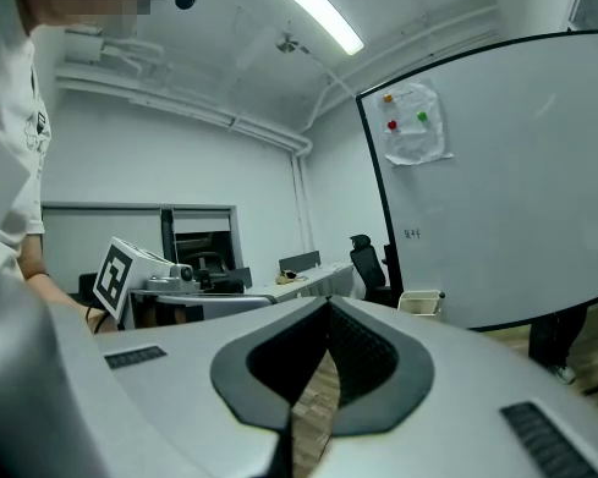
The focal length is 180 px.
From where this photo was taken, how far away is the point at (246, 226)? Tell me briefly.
Around 242 centimeters.
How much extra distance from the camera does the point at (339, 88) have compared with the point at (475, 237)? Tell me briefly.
Approximately 186 centimeters.
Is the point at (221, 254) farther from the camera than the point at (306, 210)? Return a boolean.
False
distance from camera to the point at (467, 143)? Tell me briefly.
35 centimeters, roughly.
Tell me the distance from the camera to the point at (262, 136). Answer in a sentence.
The camera is 245 centimeters from the point at (262, 136).
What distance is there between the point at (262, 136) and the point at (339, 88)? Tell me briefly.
About 144 centimeters, straight-line.
